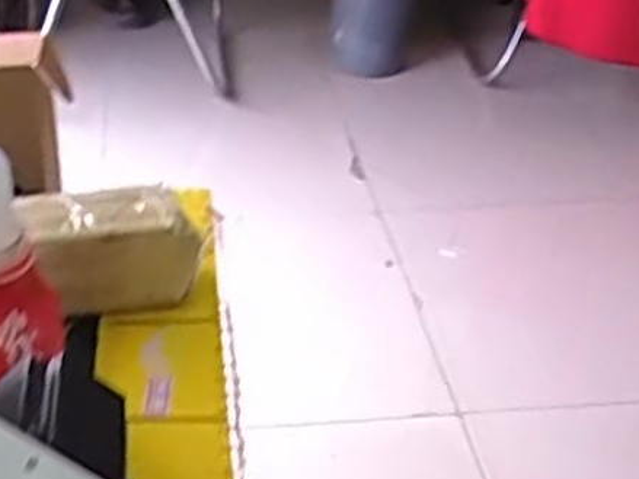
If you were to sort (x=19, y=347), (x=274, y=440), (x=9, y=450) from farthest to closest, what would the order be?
(x=274, y=440) > (x=19, y=347) > (x=9, y=450)

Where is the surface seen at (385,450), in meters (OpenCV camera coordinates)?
(0.105, 0.346, 1.627)

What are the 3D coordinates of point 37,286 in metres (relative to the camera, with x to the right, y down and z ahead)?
(-0.161, 0.027, 0.539)

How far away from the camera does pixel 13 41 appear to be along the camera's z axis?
0.900m

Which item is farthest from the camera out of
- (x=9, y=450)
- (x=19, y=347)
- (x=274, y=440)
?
(x=274, y=440)

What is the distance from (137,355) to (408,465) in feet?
3.520

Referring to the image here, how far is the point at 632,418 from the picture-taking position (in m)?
1.771

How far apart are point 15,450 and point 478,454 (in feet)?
4.602

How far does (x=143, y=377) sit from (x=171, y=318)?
0.053m

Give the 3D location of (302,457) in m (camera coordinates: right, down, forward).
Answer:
(-0.031, 0.355, 1.599)

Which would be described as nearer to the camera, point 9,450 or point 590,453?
point 9,450

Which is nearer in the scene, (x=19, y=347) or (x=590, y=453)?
(x=19, y=347)

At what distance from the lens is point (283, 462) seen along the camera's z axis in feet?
5.215

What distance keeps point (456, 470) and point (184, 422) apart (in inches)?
44.35

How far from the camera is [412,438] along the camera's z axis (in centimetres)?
163.7

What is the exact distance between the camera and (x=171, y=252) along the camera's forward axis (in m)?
0.627

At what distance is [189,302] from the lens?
648mm

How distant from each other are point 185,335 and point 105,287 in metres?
0.064

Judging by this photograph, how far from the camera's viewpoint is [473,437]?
1697 mm

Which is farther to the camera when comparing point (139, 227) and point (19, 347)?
point (139, 227)

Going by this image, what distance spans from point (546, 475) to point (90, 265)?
1.284m

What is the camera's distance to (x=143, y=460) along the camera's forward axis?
0.527m

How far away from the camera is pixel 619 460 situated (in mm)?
1753
